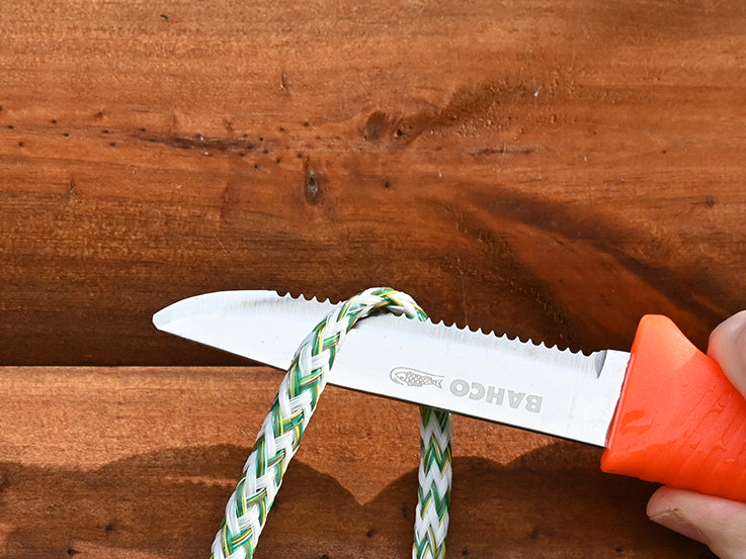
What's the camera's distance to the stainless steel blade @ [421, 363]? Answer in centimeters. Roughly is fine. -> Roughly 30 centimeters.
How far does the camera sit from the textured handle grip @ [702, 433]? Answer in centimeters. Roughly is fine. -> 30 centimeters or so.
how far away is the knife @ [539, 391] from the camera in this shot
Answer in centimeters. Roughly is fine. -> 30 centimeters or so.
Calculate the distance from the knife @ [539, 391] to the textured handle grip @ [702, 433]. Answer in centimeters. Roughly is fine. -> Roughly 4 centimeters in a straight line.
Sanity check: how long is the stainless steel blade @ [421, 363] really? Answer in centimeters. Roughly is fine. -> Estimated 10 centimeters.
